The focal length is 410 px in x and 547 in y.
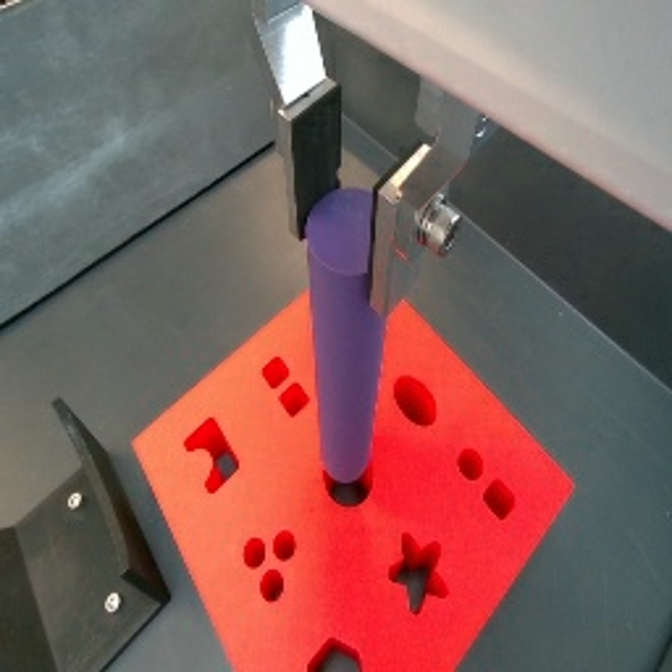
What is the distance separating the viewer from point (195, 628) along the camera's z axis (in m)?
0.29

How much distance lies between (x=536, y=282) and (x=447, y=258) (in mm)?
93

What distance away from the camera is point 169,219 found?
486 millimetres

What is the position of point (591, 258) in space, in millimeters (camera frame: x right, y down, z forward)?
(243, -54, 375)

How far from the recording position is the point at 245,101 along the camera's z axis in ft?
1.71

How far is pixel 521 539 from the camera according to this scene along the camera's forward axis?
0.875 ft

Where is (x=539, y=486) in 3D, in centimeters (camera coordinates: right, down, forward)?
(14.6, 7.9, 28.2)

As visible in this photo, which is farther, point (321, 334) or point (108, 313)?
point (108, 313)

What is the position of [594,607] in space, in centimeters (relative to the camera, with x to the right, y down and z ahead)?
(19.1, 14.7, 29.2)

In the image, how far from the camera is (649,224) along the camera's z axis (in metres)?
0.33

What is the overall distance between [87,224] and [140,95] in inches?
5.00

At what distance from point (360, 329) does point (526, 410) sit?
0.867 feet

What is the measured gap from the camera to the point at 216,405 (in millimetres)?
318

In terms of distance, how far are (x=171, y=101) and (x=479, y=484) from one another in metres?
0.46

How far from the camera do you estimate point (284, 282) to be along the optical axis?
1.432 feet

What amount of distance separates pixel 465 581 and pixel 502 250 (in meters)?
0.28

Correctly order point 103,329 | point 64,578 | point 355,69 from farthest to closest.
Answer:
point 355,69 > point 103,329 > point 64,578

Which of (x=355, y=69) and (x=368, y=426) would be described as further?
(x=355, y=69)

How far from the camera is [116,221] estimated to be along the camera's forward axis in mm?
461

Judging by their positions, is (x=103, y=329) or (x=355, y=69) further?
(x=355, y=69)

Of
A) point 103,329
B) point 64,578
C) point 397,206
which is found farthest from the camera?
point 103,329

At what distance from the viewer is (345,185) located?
0.50m

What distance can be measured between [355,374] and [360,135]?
422 millimetres
